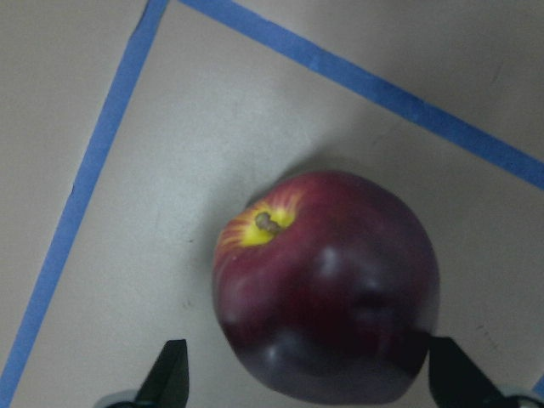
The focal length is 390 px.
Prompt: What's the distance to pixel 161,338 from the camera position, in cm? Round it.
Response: 20

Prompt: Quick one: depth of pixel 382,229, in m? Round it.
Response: 0.14

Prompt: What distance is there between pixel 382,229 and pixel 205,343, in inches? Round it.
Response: 4

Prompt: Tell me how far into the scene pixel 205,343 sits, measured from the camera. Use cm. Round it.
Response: 19

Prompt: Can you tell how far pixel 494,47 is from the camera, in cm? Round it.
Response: 16

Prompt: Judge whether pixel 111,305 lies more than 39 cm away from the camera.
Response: No.

